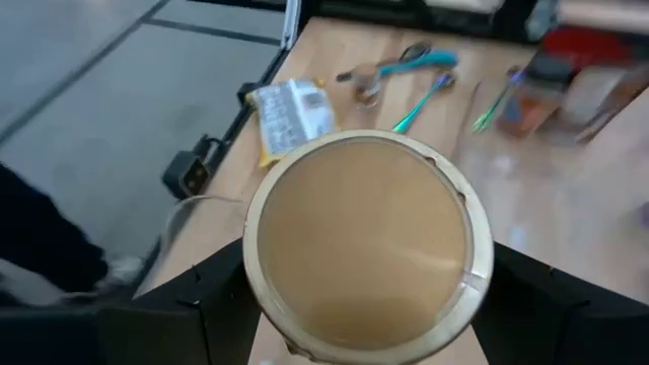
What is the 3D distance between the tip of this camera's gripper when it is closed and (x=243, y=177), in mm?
342

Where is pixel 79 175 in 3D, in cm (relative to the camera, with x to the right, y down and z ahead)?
(-113.7, -3.9, 149.1)

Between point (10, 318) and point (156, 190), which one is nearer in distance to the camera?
point (10, 318)

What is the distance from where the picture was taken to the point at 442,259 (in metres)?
0.075

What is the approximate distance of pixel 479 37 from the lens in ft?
1.904

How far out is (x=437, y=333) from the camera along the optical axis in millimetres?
67

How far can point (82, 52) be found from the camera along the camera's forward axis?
81.28 inches

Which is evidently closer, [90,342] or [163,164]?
[90,342]

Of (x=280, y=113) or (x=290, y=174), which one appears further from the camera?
(x=280, y=113)

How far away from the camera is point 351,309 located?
73 millimetres

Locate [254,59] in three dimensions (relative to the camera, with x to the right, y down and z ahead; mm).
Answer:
(-432, -748, 1951)

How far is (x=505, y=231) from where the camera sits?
0.372 m

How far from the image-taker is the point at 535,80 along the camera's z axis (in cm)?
38.3

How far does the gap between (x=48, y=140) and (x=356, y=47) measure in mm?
1799

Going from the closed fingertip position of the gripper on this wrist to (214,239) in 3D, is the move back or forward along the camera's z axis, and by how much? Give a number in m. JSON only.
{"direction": "forward", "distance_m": 0.271}

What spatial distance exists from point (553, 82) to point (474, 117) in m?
0.111

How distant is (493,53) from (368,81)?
26.2 centimetres

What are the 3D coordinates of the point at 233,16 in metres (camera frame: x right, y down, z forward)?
(-0.640, -1.160, 2.248)

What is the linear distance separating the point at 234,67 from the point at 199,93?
0.276m

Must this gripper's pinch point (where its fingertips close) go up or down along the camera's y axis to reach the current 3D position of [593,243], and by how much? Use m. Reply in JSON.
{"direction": "down", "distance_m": 0.048}

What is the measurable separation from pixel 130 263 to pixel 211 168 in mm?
858

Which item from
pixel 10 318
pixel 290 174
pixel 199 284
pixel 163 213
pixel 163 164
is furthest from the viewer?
pixel 163 164

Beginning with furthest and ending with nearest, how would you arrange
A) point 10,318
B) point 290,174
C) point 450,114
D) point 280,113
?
point 450,114 → point 280,113 → point 290,174 → point 10,318

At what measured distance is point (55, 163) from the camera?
1.540 m

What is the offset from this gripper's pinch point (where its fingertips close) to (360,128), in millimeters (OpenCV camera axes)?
(39, -99, 361)

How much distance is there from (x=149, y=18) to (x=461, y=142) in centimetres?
255.7

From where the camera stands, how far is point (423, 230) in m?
0.079
